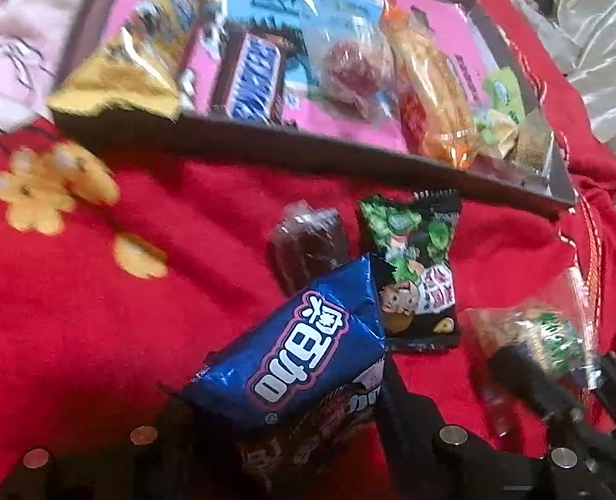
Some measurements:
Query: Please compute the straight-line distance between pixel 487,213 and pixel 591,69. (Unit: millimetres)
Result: Approximately 1501 mm.
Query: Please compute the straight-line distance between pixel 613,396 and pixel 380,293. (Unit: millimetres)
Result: Approximately 160 mm.
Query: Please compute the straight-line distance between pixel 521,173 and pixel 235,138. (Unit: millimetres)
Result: Approximately 170 mm.
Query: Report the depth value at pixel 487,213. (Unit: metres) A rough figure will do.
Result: Approximately 0.19 m.
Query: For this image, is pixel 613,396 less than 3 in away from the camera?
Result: No.
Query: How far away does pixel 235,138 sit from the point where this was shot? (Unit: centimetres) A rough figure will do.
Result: Approximately 12 cm.
